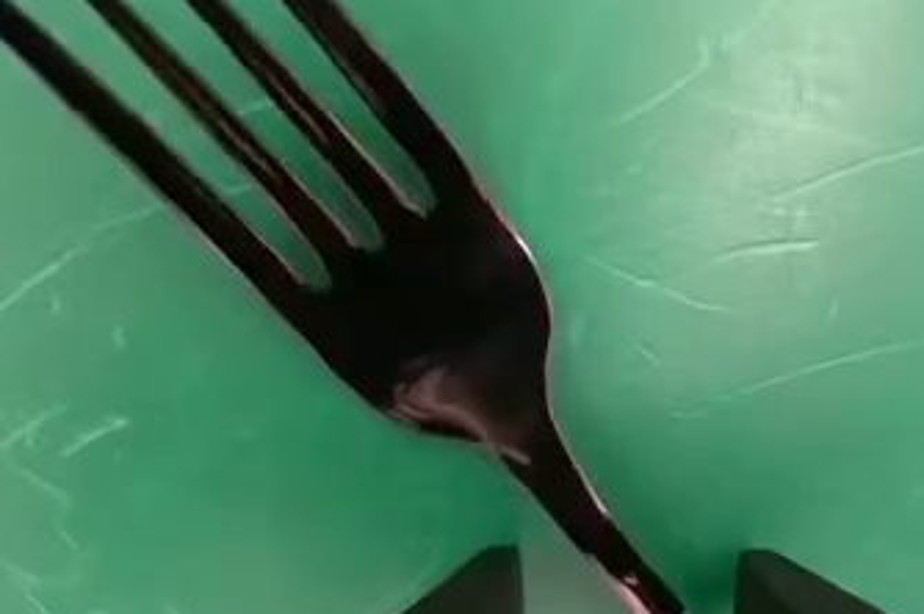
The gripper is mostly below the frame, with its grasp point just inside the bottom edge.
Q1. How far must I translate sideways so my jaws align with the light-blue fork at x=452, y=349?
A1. 1.9 centimeters left

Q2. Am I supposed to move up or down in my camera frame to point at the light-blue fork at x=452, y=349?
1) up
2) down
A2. 1) up

